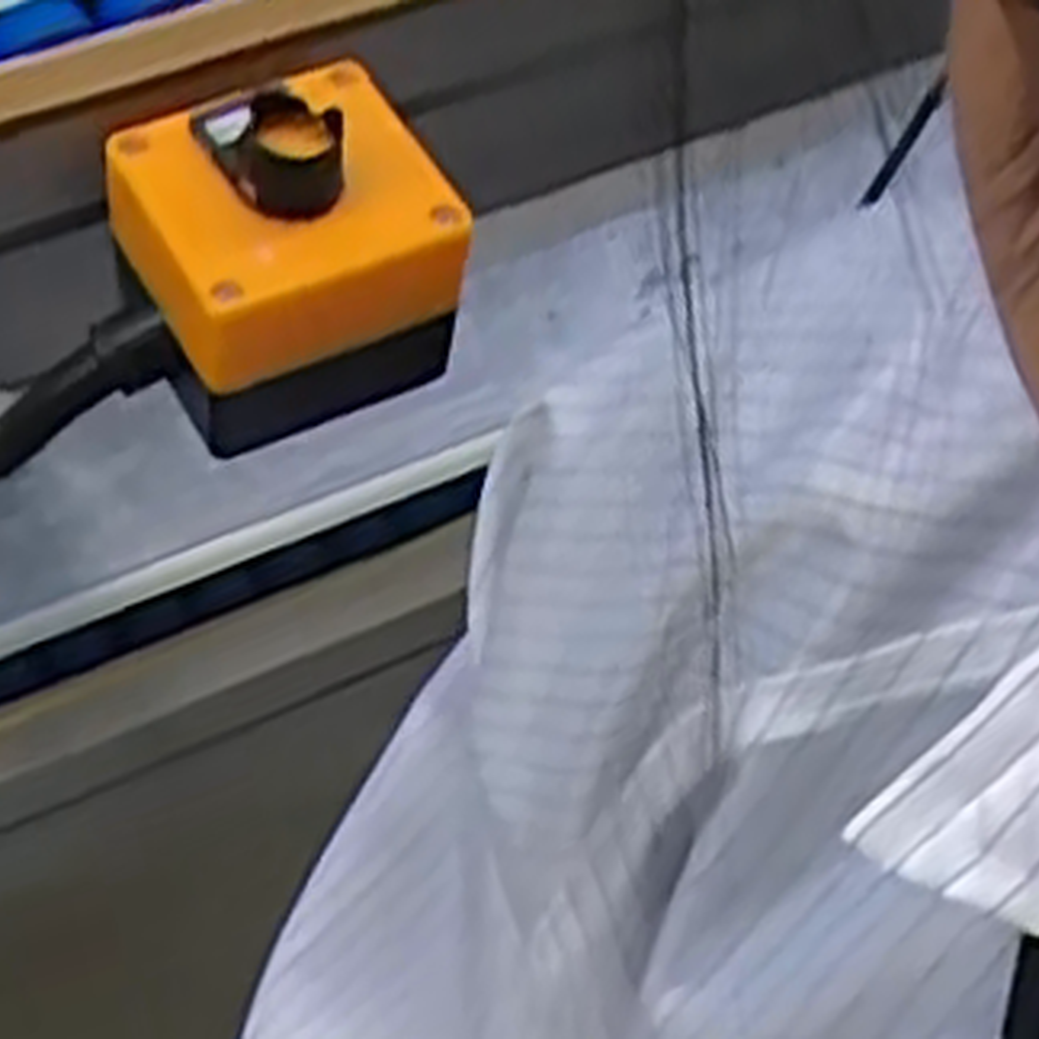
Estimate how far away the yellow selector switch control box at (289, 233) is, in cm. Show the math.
Opposite edges: (241, 92), (362, 407)
Real size ≈ 9.6 cm
Apparent size = √((362 − 241)² + (407 − 92)²) = 337 px
Focal length ≈ 1800 px
Distance from the camera = focal length × real size ÷ apparent size = 1800 × 9.6 ÷ 337 = 51.3 cm
